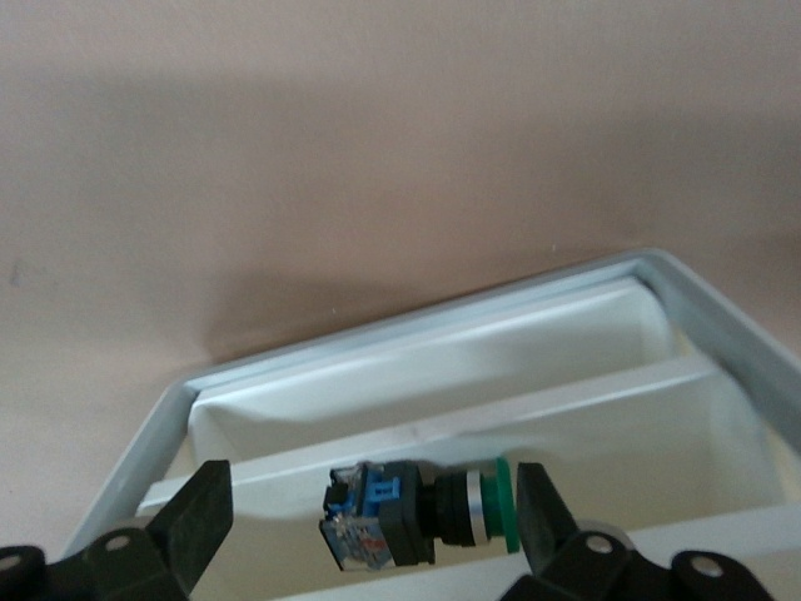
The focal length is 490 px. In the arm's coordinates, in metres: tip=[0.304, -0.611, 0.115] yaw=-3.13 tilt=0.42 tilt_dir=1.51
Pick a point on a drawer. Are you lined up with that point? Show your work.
Drawer: at (525, 413)
Going straight down, the gripper lands at: (390, 316)
Error right in the picture ≈ 0.057 m
Error up in the picture ≈ 0.001 m
Picture right, in the arm's axes = (cos(yaw), sin(yaw)) = (cos(-3.13), sin(-3.13)) = (-1.000, -0.012)
Picture up, in the arm's axes = (-sin(yaw), cos(yaw)) = (0.012, -1.000)
Move = error right × picture right + error up × picture up = 0.057 × (-1.000, -0.012) + 0.001 × (0.012, -1.000) = (-0.057, -0.002) m
New position = tip + move = (0.304, -0.611) + (-0.057, -0.002) = (0.247, -0.613) m
Distance to move = √((-0.057)² + (-0.002)²) = 0.057 m
Lined up (within 0.02 m)? 0.057 ≥ 0.02, so no
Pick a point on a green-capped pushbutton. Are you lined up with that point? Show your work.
Green-capped pushbutton: at (421, 507)
Going straight down, the gripper lands at: (390, 316)
Error right in the picture ≈ 0.016 m
Error up in the picture ≈ -0.031 m
Picture right, in the arm's axes = (cos(yaw), sin(yaw)) = (cos(-3.13), sin(-3.13)) = (-1.000, -0.012)
Picture up, in the arm's axes = (-sin(yaw), cos(yaw)) = (0.012, -1.000)
Move = error right × picture right + error up × picture up = 0.016 × (-1.000, -0.012) + (-0.031) × (0.012, -1.000) = (-0.016, 0.031) m
New position = tip + move = (0.304, -0.611) + (-0.016, 0.031) = (0.288, -0.580) m
Distance to move = √((-0.016)² + 0.031²) = 0.035 m
Lined up (within 0.02 m)? 0.035 ≥ 0.02, so no
